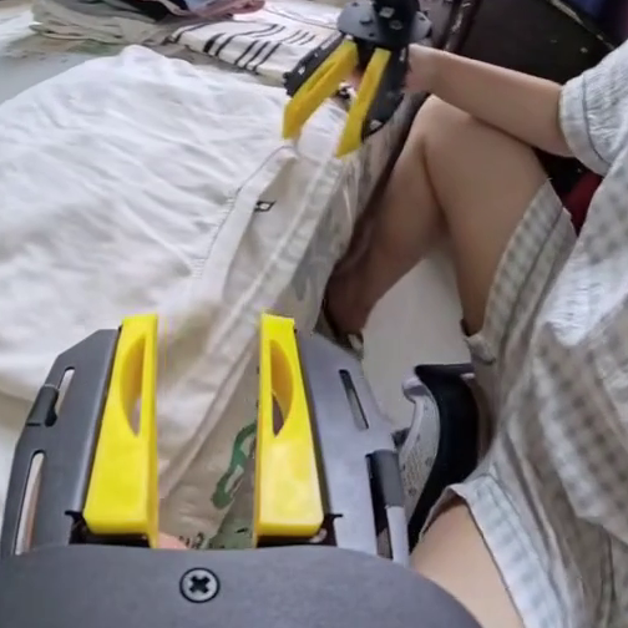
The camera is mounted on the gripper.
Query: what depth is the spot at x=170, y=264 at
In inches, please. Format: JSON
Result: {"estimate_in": 9.5}
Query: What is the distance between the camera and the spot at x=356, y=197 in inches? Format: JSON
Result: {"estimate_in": 21.7}
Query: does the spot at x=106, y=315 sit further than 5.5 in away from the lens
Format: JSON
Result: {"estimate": true}
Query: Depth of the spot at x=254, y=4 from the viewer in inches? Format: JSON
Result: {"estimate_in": 28.7}
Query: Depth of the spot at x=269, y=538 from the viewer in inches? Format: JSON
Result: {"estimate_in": 2.4}
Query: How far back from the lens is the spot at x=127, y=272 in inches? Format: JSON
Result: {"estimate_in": 8.9}
